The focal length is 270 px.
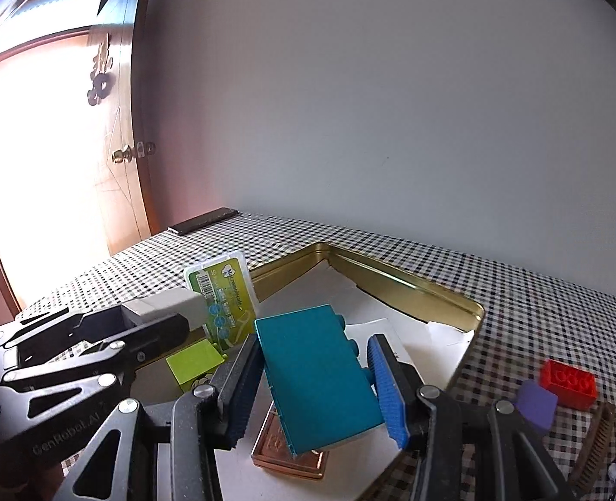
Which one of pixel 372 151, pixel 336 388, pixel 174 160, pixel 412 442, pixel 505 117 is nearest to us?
pixel 412 442

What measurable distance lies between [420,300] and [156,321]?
0.21m

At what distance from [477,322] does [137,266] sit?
48.7 centimetres

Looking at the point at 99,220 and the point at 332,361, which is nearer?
the point at 332,361

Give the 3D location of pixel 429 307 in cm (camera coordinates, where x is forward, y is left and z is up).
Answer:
(22.3, -11.2, -5.1)

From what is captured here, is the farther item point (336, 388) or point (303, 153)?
point (303, 153)

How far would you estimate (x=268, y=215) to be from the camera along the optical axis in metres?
0.59

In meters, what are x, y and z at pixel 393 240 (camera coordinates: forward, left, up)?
(0.438, -0.146, 0.019)

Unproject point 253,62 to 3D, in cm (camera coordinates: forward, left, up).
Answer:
(48.5, 12.4, 43.0)

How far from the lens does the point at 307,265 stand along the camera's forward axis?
296 mm

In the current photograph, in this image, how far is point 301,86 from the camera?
0.45 m

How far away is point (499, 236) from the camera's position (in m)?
0.35

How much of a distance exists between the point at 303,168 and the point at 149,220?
61.2 cm

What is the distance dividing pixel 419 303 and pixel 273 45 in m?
0.56

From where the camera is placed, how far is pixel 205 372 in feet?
0.51

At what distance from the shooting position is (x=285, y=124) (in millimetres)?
507

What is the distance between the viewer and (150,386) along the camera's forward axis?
0.554 feet

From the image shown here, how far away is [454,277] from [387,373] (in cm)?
29.1

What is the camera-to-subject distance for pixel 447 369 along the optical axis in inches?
6.75

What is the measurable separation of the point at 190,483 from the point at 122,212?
3.848 ft

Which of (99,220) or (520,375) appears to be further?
(99,220)

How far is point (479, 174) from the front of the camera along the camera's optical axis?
33.8cm

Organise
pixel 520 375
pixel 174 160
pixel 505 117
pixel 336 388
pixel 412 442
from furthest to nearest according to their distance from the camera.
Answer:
pixel 174 160
pixel 505 117
pixel 520 375
pixel 336 388
pixel 412 442
